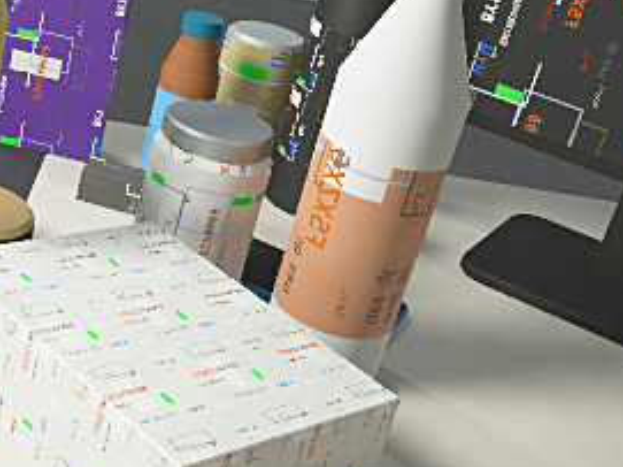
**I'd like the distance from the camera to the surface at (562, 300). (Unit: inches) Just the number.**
38.2

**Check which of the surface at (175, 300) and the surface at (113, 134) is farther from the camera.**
surface at (113, 134)

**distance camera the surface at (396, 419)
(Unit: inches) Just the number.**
30.1

